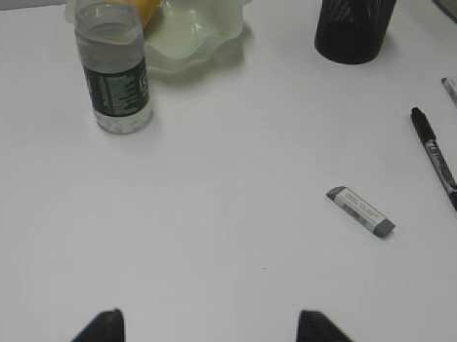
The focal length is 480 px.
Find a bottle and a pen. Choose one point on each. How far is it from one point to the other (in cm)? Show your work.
Bottle: pixel (112, 73), depth ≈ 43.3 cm
Pen: pixel (440, 161), depth ≈ 46.0 cm
Offset across the image ≈ 31.7 cm
Depth offset = 46.0 − 43.3 = 2.7 cm
Straight-line distance = √(offset across the image² + depth offset²) = √(31.7² + 2.7²) = 31.8 cm
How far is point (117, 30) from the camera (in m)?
0.413
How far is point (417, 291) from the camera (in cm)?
38.4
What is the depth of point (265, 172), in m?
0.460
